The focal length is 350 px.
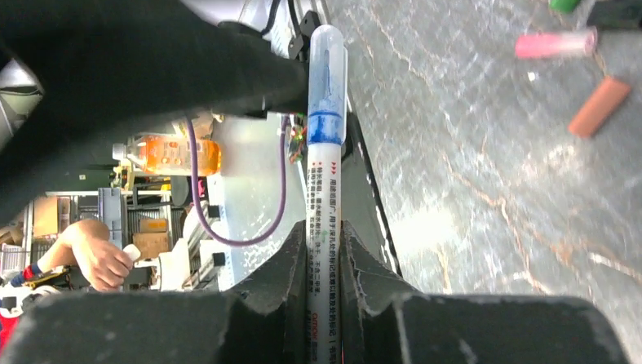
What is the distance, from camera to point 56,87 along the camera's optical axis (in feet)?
0.384

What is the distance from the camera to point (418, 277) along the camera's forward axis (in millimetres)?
289

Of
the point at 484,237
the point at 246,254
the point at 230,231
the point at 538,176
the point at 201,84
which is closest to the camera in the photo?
the point at 201,84

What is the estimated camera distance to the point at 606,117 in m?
0.178

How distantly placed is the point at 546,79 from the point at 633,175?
7.1 cm

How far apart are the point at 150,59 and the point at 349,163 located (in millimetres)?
264

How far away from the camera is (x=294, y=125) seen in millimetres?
464

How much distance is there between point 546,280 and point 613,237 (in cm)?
4.4

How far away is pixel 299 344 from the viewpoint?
0.273 feet

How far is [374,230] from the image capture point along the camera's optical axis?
33.8cm

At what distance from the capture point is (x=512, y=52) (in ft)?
0.731

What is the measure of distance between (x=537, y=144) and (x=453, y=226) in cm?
8.2

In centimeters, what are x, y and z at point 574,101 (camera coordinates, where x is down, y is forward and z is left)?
(-4.5, 19.2, -14.1)

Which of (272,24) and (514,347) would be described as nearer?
(514,347)

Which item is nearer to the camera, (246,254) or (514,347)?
(514,347)

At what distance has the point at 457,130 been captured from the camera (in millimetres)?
258

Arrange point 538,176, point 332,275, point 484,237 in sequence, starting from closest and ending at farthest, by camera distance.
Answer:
point 332,275 → point 538,176 → point 484,237

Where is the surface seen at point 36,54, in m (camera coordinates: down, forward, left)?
(-0.041, 0.115, 0.092)

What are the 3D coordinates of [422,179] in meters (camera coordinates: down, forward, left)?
(-0.002, 0.288, -0.083)

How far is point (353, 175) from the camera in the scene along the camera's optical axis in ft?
1.198

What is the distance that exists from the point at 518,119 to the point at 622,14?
7.0cm

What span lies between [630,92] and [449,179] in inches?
4.57

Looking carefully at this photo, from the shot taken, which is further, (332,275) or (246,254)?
(246,254)
